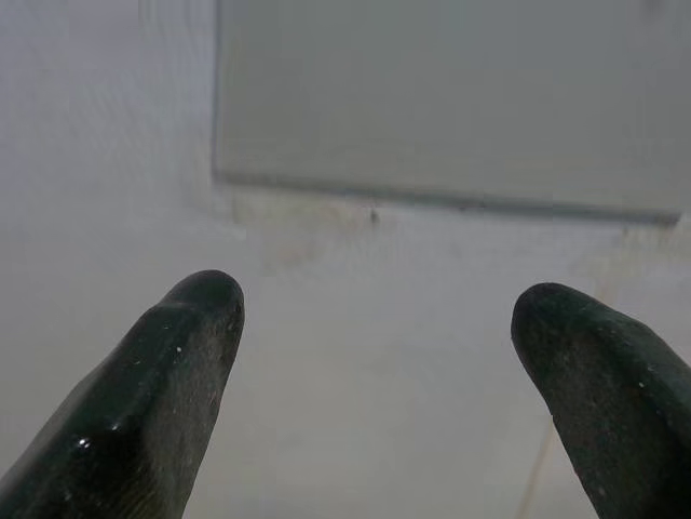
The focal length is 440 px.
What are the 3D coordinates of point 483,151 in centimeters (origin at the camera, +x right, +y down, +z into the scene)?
(7.5, -5.9, 24.3)

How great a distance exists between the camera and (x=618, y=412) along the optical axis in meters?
0.066

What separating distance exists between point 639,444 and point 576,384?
16 mm

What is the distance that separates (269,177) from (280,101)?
0.040 m

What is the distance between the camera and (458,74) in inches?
8.79

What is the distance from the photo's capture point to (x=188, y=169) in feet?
0.756

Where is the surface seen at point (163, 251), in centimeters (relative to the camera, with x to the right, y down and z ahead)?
(-10.5, -0.4, 24.9)

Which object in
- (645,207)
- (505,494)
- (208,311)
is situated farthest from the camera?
(505,494)

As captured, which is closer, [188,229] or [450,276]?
[188,229]

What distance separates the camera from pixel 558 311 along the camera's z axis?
85mm

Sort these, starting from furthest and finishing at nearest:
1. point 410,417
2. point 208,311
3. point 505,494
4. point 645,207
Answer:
point 505,494 → point 410,417 → point 645,207 → point 208,311

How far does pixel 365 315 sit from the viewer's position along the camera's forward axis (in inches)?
11.26

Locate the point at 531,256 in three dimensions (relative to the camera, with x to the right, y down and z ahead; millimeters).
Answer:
(117, -1, 280)

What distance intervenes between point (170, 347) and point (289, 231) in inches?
7.49

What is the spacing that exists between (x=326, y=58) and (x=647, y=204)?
0.215 metres

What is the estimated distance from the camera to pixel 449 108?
0.756 feet

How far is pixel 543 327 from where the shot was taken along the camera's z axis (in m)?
0.088

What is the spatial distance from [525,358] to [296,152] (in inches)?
6.71

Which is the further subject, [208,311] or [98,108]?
[98,108]

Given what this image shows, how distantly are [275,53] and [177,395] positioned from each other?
18.7 centimetres

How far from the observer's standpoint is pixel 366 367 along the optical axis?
1.000 feet

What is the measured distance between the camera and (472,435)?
34.5 cm

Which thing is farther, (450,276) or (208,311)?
(450,276)
